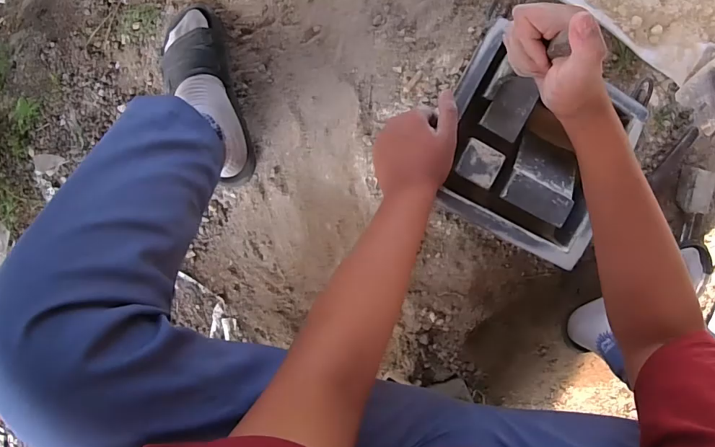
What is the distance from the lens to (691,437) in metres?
0.212

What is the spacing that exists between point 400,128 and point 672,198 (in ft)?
1.644

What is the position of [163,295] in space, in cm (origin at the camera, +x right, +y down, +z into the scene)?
(-15.6, 5.9, 32.8)

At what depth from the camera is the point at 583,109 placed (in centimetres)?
31.7

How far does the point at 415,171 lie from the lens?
0.479m

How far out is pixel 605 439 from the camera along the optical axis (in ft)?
1.347

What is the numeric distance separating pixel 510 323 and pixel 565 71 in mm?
494

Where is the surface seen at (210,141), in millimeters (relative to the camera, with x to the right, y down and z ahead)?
(-183, -93, 520)

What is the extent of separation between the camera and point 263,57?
0.641 m

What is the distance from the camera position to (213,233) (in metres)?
0.712

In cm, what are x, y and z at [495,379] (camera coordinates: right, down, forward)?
(22.3, 27.7, 71.1)

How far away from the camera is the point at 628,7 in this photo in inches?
21.09

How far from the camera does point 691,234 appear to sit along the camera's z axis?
61.4 cm

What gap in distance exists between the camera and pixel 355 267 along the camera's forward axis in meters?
0.393

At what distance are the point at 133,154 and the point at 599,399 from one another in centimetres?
83.5
